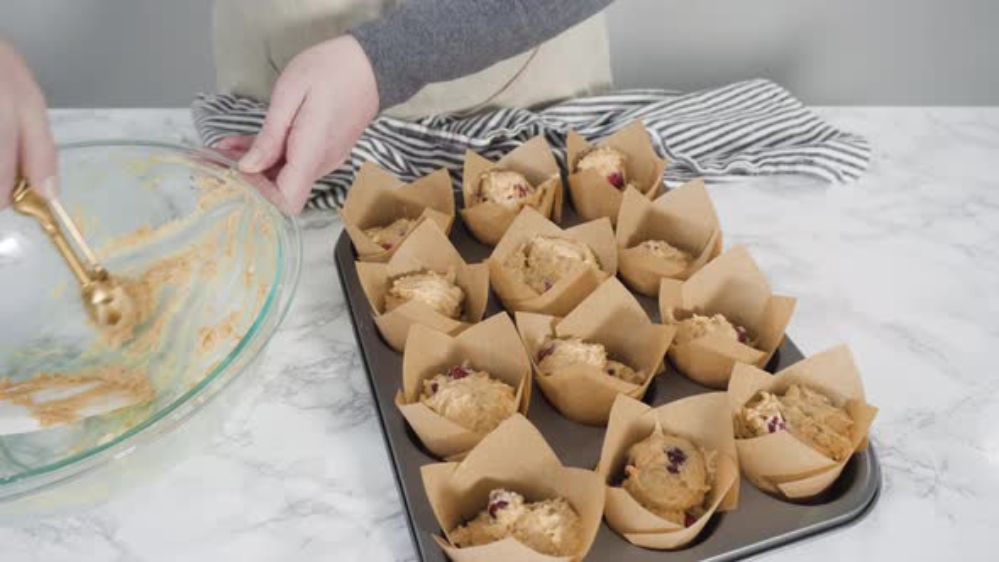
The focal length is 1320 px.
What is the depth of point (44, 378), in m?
0.888
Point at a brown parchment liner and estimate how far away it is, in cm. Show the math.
Pixel: (784, 447)
Opposite edges: (764, 490), (842, 346)
Apparent span = sqrt((842 - 764)^2 + (490 - 346)^2) = 164 px
Physical span: about 10.0 cm
Distance = focal length * physical span / apparent span = 1320 * 10.0 / 164 = 80.5 cm
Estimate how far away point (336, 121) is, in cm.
94.7
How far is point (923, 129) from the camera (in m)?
1.169
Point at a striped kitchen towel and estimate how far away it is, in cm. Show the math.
Pixel: (666, 115)
Opposite edges: (204, 136), (864, 141)
Apparent span = sqrt((864 - 204)^2 + (141 - 136)^2) = 660 px
Physical span: about 55.3 cm
Distance = focal length * physical span / apparent span = 1320 * 55.3 / 660 = 110.6 cm
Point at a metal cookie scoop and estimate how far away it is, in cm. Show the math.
Pixel: (85, 268)
Opposite edges: (21, 180), (129, 327)
Apparent span = sqrt((129 - 21)^2 + (327 - 180)^2) = 182 px
Physical span: about 12.7 cm
Distance = focal length * physical span / apparent span = 1320 * 12.7 / 182 = 92.1 cm
